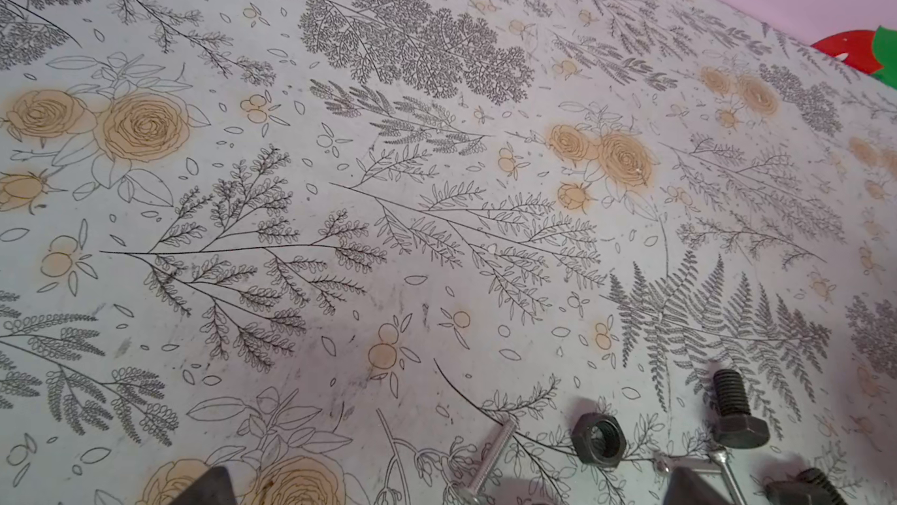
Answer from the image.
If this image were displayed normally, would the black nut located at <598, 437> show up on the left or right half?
Right.
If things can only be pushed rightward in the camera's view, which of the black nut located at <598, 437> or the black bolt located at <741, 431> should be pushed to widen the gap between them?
The black bolt.
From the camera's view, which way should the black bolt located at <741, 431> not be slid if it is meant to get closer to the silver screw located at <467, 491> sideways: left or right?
Right.
